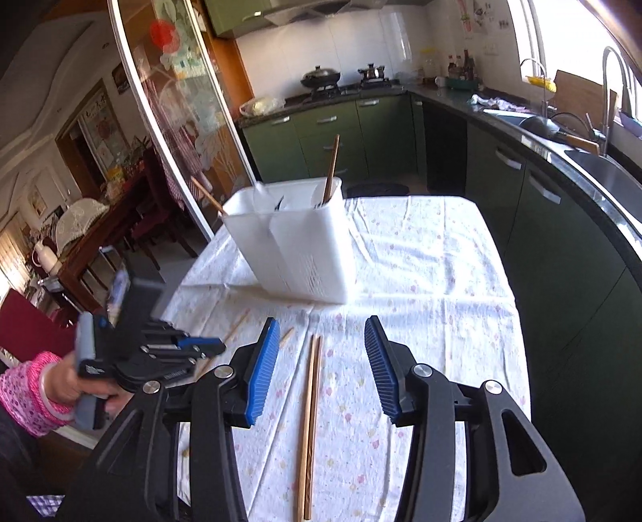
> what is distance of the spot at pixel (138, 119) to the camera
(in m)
Roughly 1.928 meters from the viewpoint.
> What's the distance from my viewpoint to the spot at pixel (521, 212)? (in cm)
About 53.3 centimeters from the camera.
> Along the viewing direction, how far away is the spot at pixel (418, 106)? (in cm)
Around 126.0 centimeters.
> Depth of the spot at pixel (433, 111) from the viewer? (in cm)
I'd estimate 105.0 centimeters.
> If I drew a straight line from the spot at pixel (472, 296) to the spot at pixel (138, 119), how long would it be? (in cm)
The distance is about 334.0 centimeters.
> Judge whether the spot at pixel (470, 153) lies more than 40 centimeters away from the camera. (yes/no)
yes
